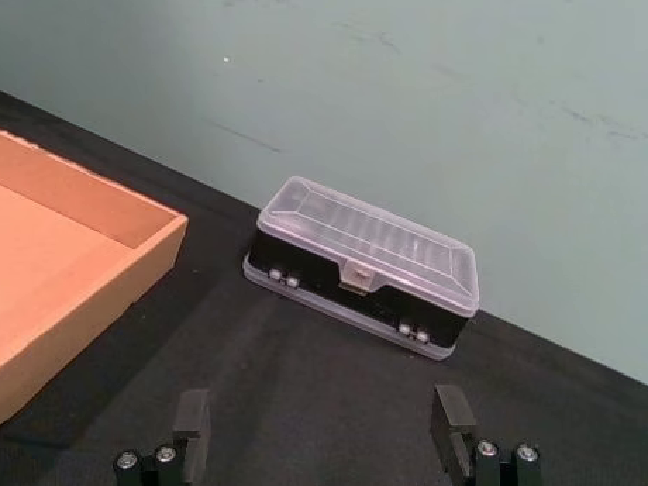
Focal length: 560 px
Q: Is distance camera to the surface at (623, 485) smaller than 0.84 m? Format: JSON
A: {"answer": true}
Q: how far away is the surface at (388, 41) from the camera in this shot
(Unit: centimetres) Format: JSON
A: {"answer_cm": 64.5}
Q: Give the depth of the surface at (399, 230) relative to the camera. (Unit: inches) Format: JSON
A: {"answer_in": 16.4}
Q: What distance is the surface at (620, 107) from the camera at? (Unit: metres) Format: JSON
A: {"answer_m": 0.611}
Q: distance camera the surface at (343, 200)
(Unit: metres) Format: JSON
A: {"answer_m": 0.426}
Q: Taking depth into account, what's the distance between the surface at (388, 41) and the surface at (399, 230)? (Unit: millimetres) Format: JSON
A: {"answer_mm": 323}
